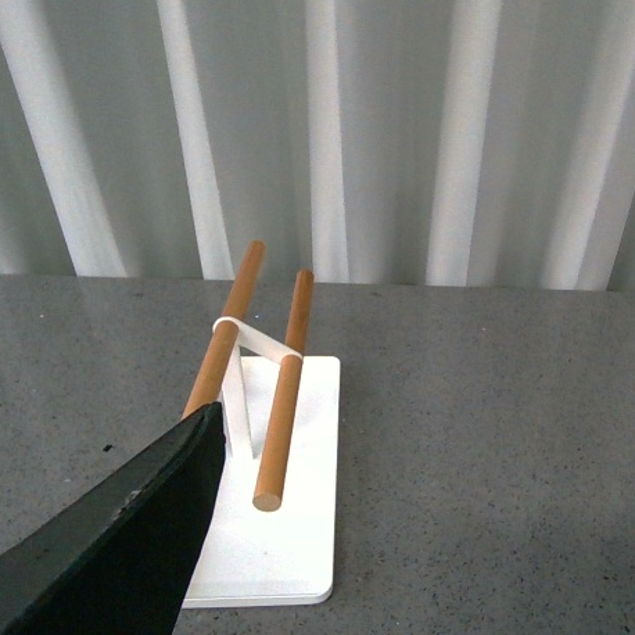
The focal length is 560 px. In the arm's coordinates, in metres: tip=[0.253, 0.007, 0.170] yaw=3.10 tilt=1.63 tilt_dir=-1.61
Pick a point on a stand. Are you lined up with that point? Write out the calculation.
Stand: at (298, 531)
Going straight down, the gripper lands: below the picture
Offset right in the picture ≈ -0.069 m
Offset up in the picture ≈ 0.198 m
Picture right, in the arm's axes = (cos(yaw), sin(yaw)) = (cos(3.10), sin(3.10)) = (-0.999, 0.042)
Picture up, in the arm's axes = (-sin(yaw), cos(yaw)) = (-0.042, -0.999)
Move = offset right × picture right + offset up × picture up = -0.069 × (-0.999, 0.042) + 0.198 × (-0.042, -0.999) = (0.061, -0.201) m
Goal = tip + move = (0.253, 0.007) + (0.061, -0.201) = (0.314, -0.194) m
Distance to move = √(0.061² + (-0.201)²) = 0.210 m
Lined up (within 0.02 m)? 0.210 ≥ 0.02, so no
